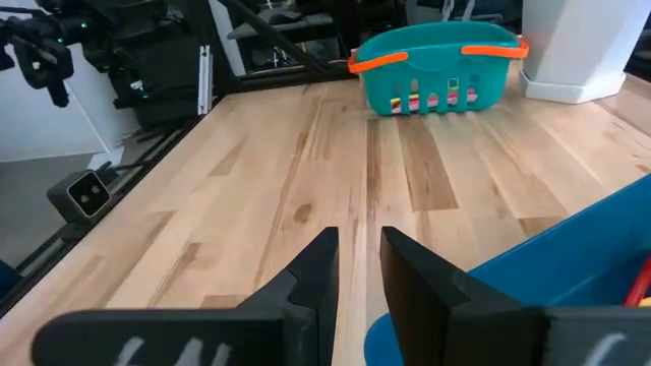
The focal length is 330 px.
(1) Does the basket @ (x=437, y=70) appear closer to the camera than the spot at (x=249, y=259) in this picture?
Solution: No.
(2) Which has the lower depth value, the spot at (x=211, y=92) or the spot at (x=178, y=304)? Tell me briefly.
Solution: The spot at (x=178, y=304), by the look of it.
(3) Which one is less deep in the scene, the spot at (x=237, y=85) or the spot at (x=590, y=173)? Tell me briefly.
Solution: Should be the spot at (x=590, y=173).
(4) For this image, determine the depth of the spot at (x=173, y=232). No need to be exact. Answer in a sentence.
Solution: That's 35 cm.
